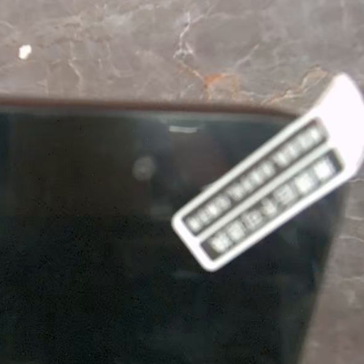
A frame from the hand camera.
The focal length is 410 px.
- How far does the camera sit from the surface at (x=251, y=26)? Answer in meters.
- The surface at (x=251, y=26) sits 0.232 meters from the camera.
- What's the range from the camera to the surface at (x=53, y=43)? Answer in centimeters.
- Relative to the camera, the surface at (x=53, y=43) sits at a depth of 20.3 centimeters.
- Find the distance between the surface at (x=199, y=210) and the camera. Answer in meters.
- Seen from the camera, the surface at (x=199, y=210) lies at a depth of 0.058 meters.
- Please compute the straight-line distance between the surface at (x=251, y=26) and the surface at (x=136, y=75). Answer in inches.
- The estimated distance from the surface at (x=136, y=75) to the surface at (x=251, y=26) is 2.5 inches.
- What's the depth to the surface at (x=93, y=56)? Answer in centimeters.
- The surface at (x=93, y=56) is at a depth of 20.6 centimeters.
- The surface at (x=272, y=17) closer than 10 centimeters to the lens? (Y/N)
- N
